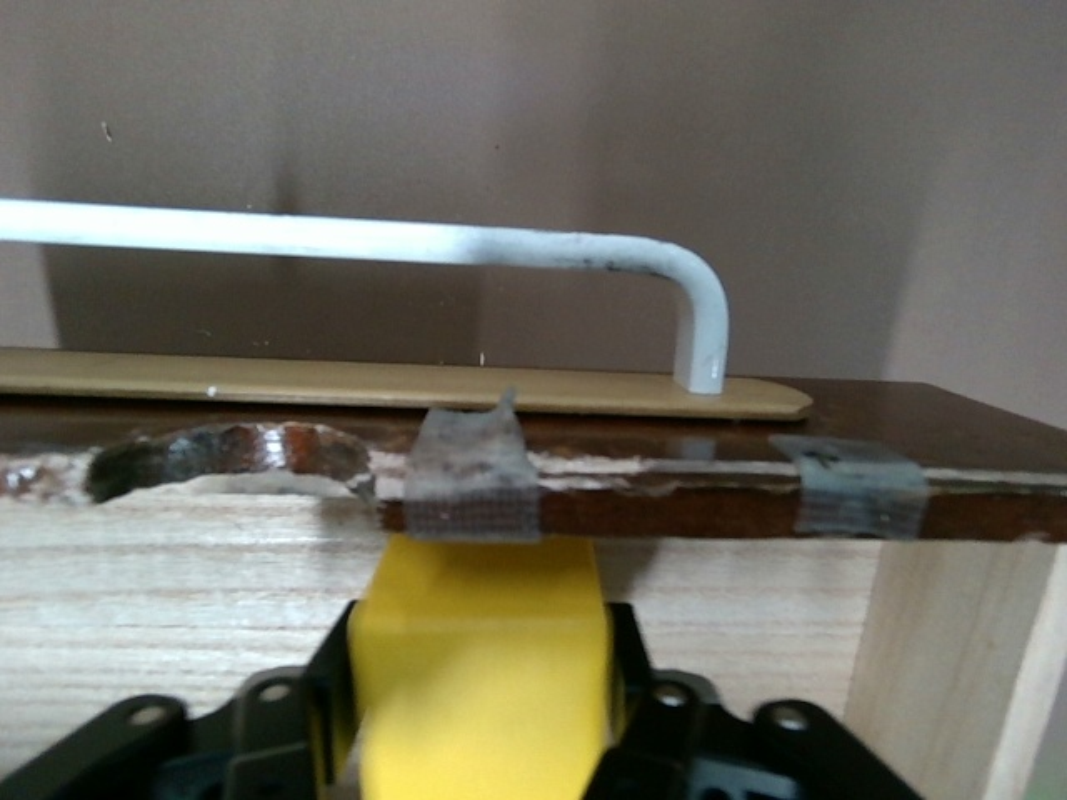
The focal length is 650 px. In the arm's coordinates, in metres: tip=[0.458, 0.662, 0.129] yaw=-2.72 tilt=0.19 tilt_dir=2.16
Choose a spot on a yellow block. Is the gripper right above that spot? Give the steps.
Yellow block: at (480, 665)
Spot straight below the gripper: (495, 637)
Offset right in the image ≈ -0.001 m
Offset up in the image ≈ 0.022 m, after correcting for the viewing angle (in raw pixels, the point is below the landing spot)
Image right, in the arm's axes = (cos(yaw), sin(yaw)) = (cos(-2.72), sin(-2.72)) = (-0.912, -0.409)
Image up, in the arm's axes = (-sin(yaw), cos(yaw)) = (0.409, -0.912)
Move = offset right × image right + offset up × image up = -0.001 × (-0.912, -0.409) + 0.022 × (0.409, -0.912) = (0.010, -0.020) m
Target = tip + move = (0.458, 0.662) + (0.010, -0.020) = (0.468, 0.642) m
Distance to move = √(0.010² + (-0.020)²) = 0.022 m
Lined up (within 0.02 m)? 0.022 ≥ 0.02, so no
